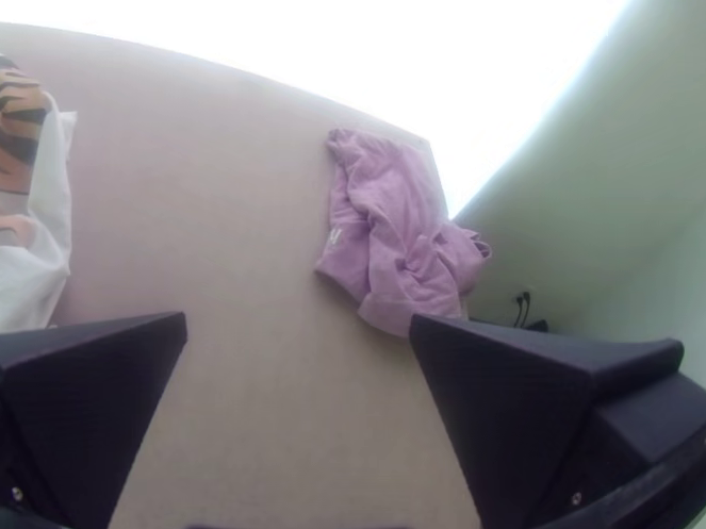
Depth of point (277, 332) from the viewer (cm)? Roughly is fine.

~29 cm.

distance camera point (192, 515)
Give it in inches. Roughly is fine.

~7 in.

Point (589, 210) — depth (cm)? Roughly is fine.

~97 cm.

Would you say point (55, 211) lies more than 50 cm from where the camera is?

No.

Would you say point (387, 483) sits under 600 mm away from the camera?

Yes.

